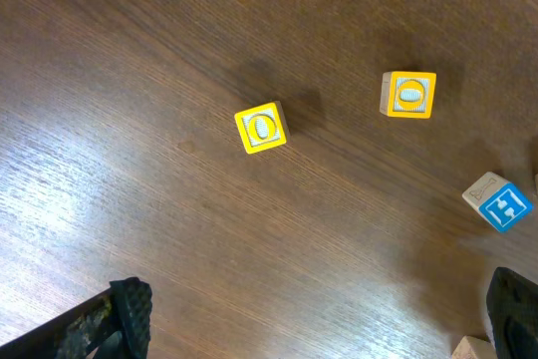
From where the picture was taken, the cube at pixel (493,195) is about 238 millimeters away.
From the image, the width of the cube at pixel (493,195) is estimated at 41 millimeters.
